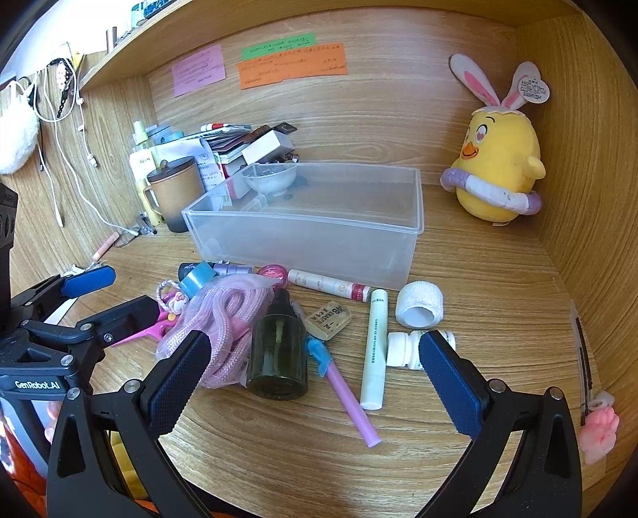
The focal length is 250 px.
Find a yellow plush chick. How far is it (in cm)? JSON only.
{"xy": [501, 152], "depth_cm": 21.7}
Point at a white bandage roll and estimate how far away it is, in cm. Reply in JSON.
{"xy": [419, 301], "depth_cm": 17.5}
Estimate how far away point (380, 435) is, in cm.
13.0
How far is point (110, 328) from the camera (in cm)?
9.0
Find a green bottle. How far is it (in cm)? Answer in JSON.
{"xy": [278, 365], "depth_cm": 14.4}
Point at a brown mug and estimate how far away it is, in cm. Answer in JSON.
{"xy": [176, 186], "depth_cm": 32.7}
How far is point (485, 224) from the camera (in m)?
0.302
